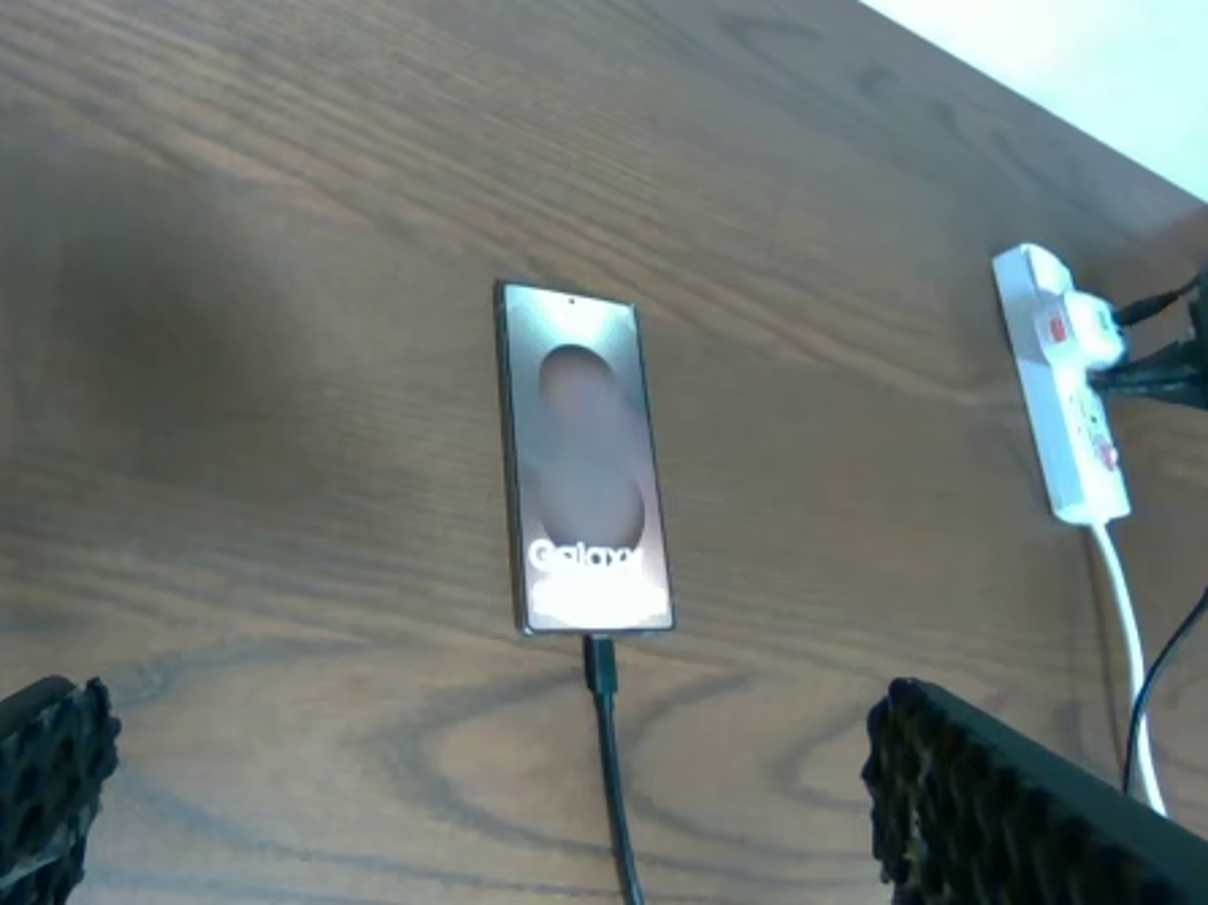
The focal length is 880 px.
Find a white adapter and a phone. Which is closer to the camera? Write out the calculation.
White adapter: pixel (1065, 337), depth ≈ 58.7 cm
Phone: pixel (572, 377), depth ≈ 41.2 cm
Compare the depths: 41.2 < 58.7
Answer: phone
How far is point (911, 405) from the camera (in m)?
0.546
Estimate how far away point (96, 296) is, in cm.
32.1
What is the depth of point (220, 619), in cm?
30.6
